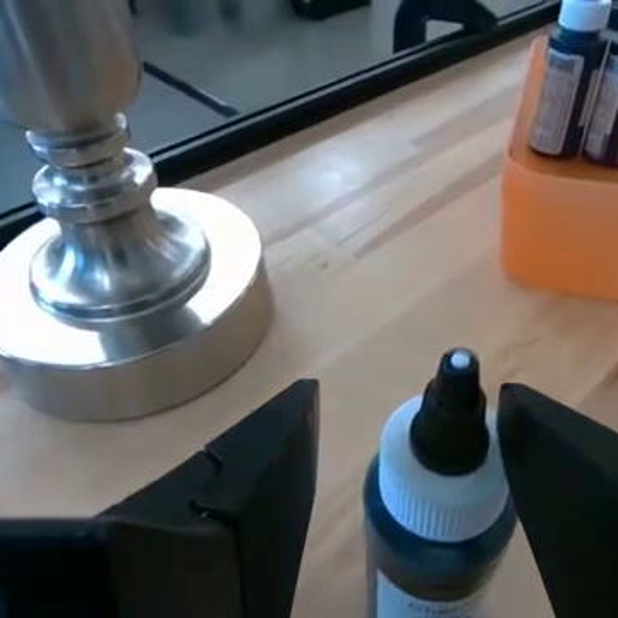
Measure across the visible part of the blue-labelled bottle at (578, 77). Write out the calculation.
True size ≈ 3.2 cm
Endpoints: (546, 72), (598, 81)
Apparent size = √((598 - 546)² + (81 - 72)²) = 53 px
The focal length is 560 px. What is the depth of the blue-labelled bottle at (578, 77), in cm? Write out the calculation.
Depth = focal length · true size / apparent size = 560 · 3.2 / 53 = 33.8 cm
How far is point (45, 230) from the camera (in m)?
0.27
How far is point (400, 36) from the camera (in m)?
0.55
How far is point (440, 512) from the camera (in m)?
0.11
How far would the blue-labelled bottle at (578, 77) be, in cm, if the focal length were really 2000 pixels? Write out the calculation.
Depth = focal length · true size / apparent size = 2000 · 3.2 / 53 = 120.8 cm
